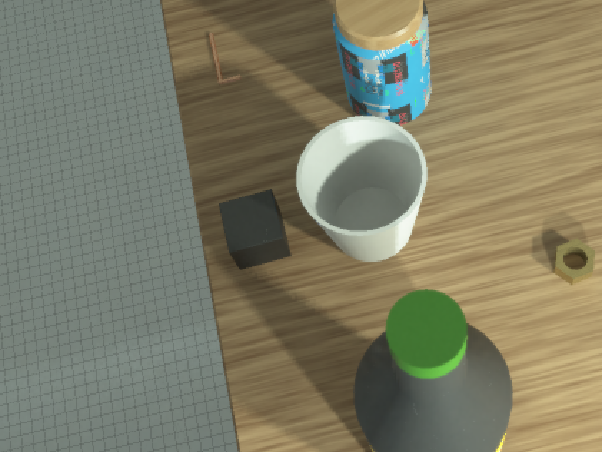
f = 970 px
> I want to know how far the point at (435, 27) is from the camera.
29.5 inches.
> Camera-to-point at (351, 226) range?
27.3 inches.
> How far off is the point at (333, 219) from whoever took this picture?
27.4 inches.
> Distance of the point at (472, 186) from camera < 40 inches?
Yes.
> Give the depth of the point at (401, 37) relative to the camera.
24.2 inches.
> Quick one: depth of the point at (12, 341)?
66.5 inches.
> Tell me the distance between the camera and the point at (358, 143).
25.8 inches.
